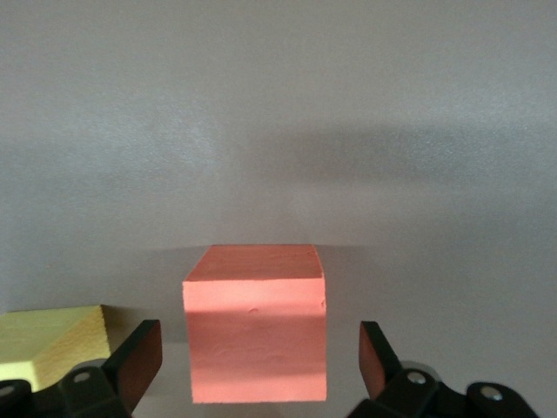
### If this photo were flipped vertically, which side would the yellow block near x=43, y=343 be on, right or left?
Left.

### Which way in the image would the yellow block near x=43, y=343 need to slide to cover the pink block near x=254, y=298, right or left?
Right.

